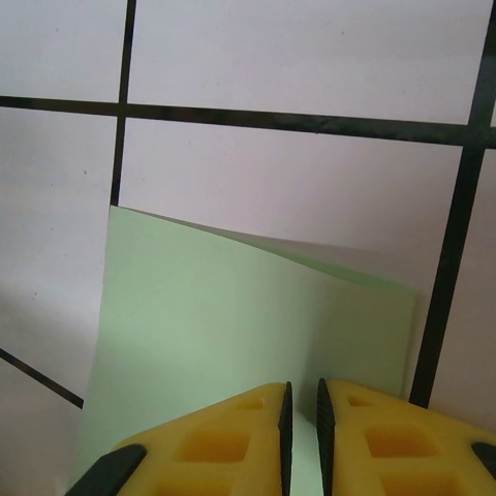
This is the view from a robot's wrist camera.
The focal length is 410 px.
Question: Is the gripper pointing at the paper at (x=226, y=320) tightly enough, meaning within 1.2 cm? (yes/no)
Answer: No

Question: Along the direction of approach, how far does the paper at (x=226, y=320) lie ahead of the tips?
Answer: Still 2.0 cm.

